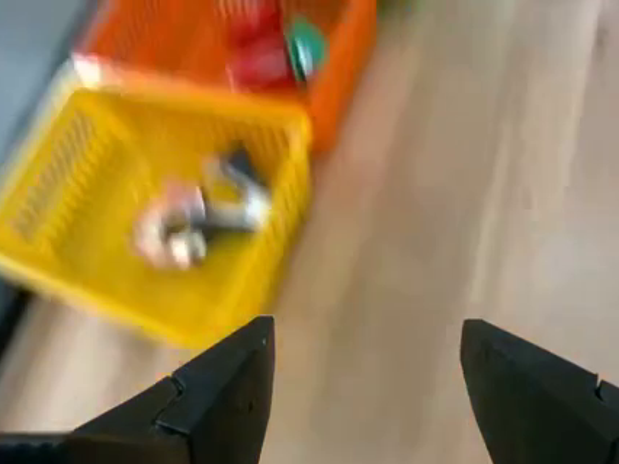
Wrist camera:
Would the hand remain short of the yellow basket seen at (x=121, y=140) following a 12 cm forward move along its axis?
Yes.
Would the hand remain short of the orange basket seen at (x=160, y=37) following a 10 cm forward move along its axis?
Yes.
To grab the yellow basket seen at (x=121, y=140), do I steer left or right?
Left.
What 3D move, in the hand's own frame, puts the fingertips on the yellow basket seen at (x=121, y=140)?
Left 13.9 cm, up 3.0 cm and forward 19.6 cm.
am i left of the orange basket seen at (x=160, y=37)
No.
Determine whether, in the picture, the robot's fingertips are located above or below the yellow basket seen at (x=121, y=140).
Below.
